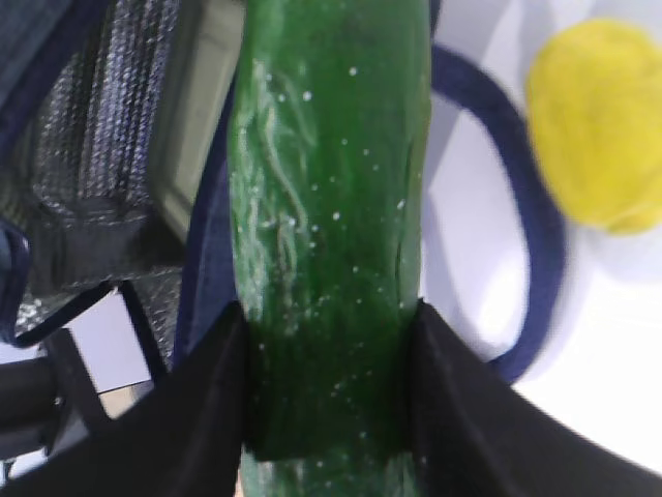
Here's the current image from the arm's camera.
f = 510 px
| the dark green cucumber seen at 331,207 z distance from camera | 9 centimetres |
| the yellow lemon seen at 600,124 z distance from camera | 15 centimetres |
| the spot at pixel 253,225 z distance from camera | 10 centimetres |
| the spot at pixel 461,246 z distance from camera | 23 centimetres |
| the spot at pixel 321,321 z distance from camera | 9 centimetres |
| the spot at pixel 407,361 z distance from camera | 11 centimetres |
